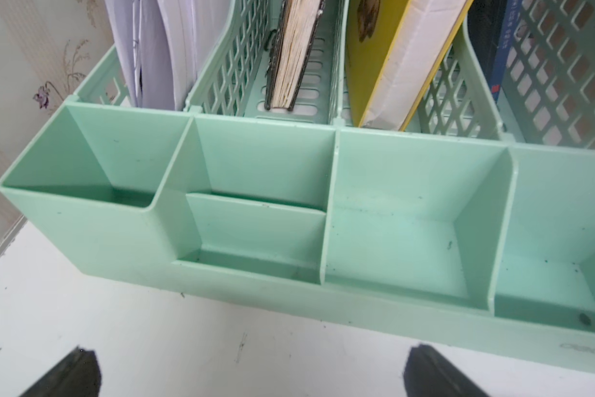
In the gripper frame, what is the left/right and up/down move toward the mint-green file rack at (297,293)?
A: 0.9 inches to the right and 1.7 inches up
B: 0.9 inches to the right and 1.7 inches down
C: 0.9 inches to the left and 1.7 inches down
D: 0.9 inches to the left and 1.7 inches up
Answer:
B
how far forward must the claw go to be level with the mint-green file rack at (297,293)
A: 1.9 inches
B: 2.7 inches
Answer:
B
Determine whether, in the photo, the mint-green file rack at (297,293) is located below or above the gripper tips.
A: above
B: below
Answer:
A
